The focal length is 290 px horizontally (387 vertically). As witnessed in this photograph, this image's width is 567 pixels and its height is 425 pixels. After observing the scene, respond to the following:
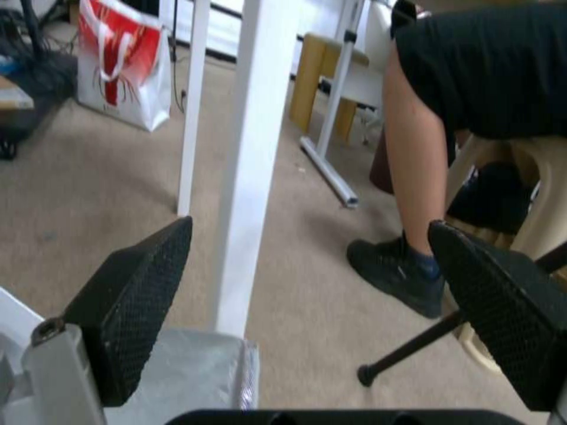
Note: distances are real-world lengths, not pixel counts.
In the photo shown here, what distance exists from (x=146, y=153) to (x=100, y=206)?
0.981 feet

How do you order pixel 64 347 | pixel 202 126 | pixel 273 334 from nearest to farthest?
pixel 64 347
pixel 273 334
pixel 202 126

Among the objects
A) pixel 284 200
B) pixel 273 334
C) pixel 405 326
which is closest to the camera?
pixel 273 334

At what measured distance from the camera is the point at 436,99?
0.651m

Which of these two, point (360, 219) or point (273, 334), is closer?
point (273, 334)

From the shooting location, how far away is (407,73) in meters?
0.665

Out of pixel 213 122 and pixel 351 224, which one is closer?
pixel 351 224

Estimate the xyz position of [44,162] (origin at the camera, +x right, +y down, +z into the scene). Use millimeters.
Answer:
(-667, -111, 785)

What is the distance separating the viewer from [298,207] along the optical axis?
3.380ft

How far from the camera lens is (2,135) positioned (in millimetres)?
715

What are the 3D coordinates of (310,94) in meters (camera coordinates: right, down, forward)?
(0.156, -0.546, 1.717)

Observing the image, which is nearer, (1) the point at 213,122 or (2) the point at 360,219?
(2) the point at 360,219

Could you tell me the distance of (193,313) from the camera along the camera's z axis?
56.6 centimetres

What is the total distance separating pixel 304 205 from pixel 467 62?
0.594m

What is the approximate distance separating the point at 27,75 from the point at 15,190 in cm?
44.6

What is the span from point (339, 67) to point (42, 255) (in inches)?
44.00

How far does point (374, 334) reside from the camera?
688mm

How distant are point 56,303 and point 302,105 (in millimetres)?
1504

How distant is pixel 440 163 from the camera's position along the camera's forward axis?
693 millimetres

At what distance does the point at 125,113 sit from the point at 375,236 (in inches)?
39.91

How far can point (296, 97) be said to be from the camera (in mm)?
1809

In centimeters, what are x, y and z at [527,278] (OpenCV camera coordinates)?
(6.9, 1.3, 8.1)

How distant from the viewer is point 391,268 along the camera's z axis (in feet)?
2.688
